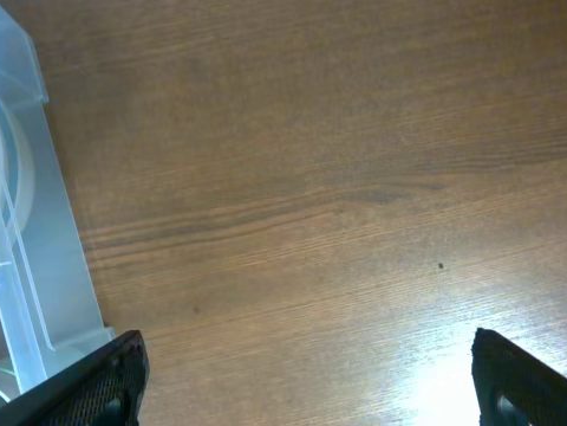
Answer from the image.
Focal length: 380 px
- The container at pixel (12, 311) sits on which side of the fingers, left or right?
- Left
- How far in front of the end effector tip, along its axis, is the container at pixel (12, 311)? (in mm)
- Approximately 97 mm
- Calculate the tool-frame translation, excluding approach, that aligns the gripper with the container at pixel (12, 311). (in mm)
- 162 mm left / 68 mm down
